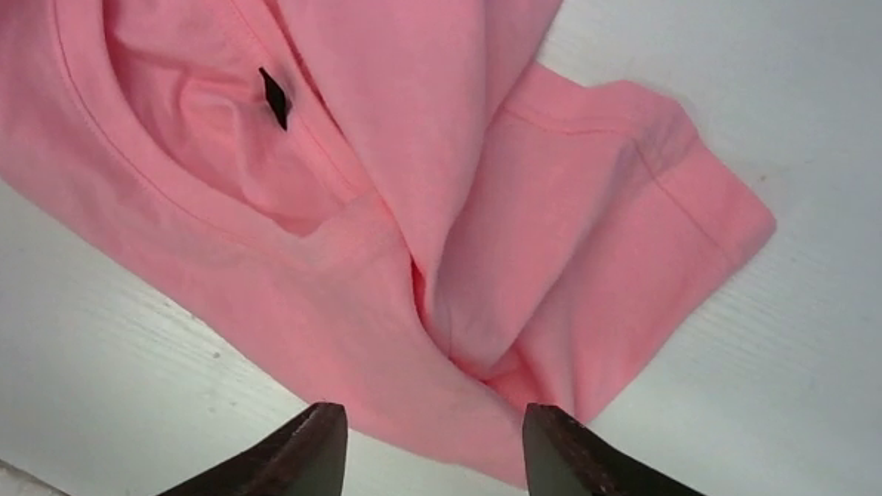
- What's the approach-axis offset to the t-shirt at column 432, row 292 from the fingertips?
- It's 0.054 m.
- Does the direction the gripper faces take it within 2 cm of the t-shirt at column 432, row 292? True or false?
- true
